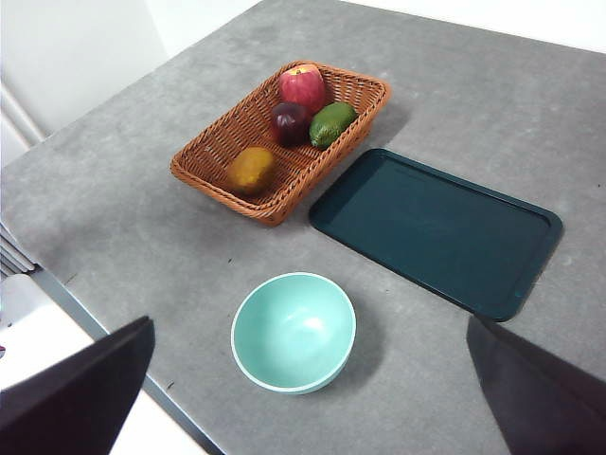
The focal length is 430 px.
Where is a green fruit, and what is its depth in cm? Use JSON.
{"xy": [332, 123], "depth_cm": 57.6}
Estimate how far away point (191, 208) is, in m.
0.596
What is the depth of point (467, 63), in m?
0.714
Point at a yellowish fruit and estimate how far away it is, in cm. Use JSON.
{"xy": [251, 170], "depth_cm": 55.0}
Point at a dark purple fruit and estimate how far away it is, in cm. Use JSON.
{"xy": [289, 121], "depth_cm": 58.9}
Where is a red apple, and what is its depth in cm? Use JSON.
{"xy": [303, 87], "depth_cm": 61.8}
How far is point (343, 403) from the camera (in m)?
0.405
